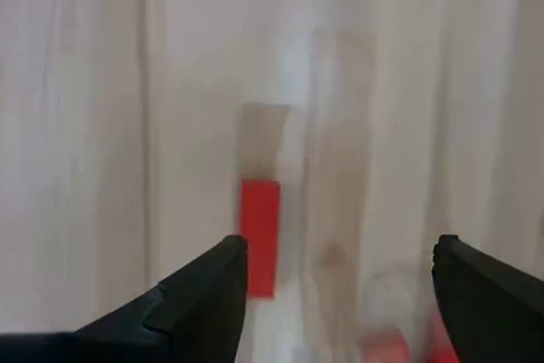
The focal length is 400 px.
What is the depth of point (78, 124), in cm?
24.2
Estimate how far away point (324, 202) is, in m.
0.269
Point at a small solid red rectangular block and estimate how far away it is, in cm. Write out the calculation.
Position in the image: (258, 190)
Endpoints: (256, 296), (261, 181)
Apparent size = √((261 - 256)² + (296 - 181)²) = 115 px
True size ≈ 7.4 cm
Depth = focal length × true size / apparent size = 400 × 7.4 / 115 = 25.7 cm
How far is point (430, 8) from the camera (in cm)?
25.7
